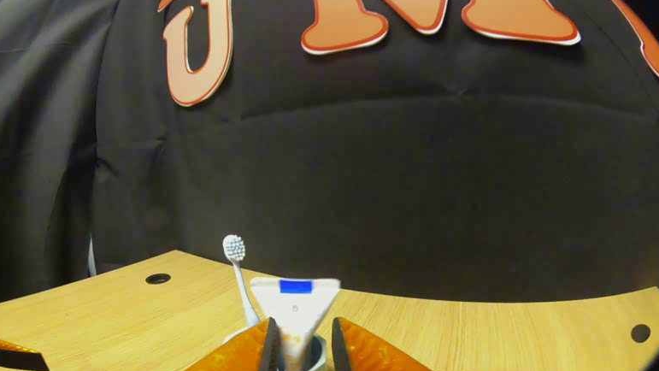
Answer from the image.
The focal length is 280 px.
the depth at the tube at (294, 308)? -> 5.7in.
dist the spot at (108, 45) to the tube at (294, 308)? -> 37.1in.
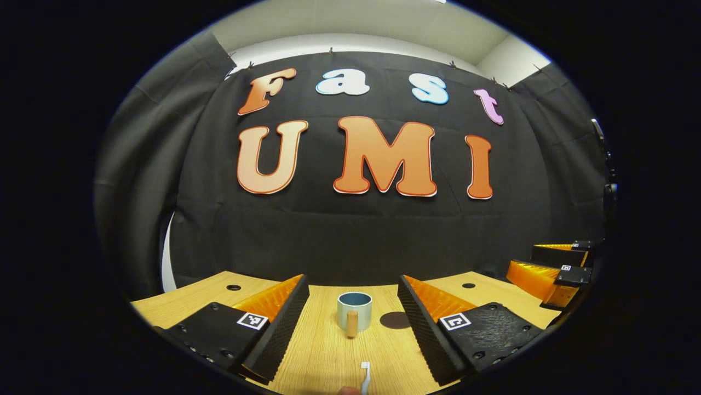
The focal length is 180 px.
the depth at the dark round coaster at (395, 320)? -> 13.7in.
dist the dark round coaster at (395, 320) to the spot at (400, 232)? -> 13.9in.
